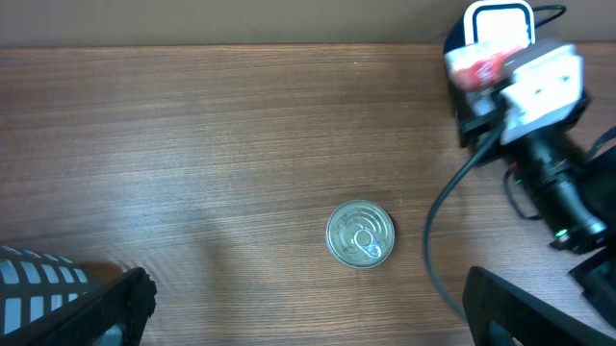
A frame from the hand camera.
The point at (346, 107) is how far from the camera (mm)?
The point at (346, 107) sits about 423 millimetres away.
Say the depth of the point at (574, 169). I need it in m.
The depth is 0.255 metres.
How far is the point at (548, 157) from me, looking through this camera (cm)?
Depth: 26.3 centimetres.
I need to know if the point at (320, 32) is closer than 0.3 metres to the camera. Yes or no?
No.
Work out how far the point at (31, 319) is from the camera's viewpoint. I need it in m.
That's 0.226 metres.
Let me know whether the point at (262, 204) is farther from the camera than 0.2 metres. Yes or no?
Yes.
